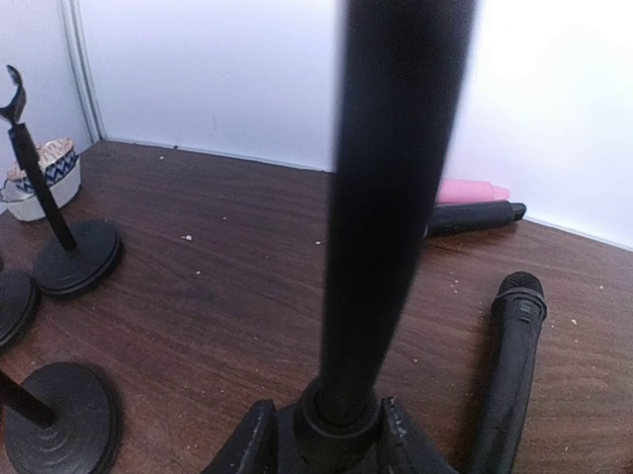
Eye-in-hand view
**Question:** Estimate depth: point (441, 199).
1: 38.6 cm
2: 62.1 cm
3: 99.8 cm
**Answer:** 1: 38.6 cm

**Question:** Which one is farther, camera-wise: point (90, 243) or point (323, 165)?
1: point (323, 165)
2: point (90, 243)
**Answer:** 1: point (323, 165)

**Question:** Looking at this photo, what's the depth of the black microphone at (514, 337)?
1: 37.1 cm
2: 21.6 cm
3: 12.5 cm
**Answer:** 2: 21.6 cm

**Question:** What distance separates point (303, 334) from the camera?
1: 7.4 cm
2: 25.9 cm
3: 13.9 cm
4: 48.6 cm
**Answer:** 2: 25.9 cm

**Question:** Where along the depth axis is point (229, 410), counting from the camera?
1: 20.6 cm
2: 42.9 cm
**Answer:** 1: 20.6 cm

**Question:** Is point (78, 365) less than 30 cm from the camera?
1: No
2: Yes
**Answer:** 2: Yes

